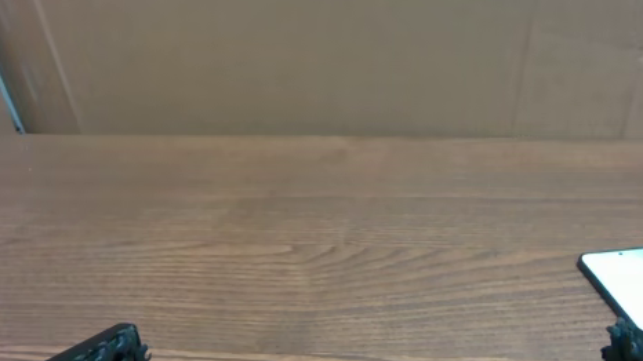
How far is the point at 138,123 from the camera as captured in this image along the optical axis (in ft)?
2.287

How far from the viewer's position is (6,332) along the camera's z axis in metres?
0.344

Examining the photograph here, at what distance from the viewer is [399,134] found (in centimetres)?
62.3

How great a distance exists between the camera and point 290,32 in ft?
1.920

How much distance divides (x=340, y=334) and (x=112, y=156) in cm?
43.5

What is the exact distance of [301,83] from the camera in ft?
2.016

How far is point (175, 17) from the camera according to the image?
60.6cm

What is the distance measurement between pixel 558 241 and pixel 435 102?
0.883ft

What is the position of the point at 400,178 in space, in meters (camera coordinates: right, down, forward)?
(0.092, -0.002, 0.510)

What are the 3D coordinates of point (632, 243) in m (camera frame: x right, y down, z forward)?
(0.280, 0.057, 0.375)

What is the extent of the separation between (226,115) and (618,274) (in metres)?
0.520

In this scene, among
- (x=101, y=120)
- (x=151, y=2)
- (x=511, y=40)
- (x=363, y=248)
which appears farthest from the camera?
(x=101, y=120)

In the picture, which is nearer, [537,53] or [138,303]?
[138,303]

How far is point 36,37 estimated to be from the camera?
67.5 cm

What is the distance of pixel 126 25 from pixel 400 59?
1.210 ft

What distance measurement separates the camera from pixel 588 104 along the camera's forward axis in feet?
1.830

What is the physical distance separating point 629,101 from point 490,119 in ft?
0.587

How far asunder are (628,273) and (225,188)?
0.401 m

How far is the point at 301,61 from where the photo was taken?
1.972 feet

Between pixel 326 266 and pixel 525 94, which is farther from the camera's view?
pixel 525 94

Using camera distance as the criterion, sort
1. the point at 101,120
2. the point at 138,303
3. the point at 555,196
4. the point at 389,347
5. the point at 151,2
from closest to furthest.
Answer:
1. the point at 389,347
2. the point at 138,303
3. the point at 555,196
4. the point at 151,2
5. the point at 101,120

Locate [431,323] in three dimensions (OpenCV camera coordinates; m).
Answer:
(0.080, 0.104, 0.316)

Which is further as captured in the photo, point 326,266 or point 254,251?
point 254,251
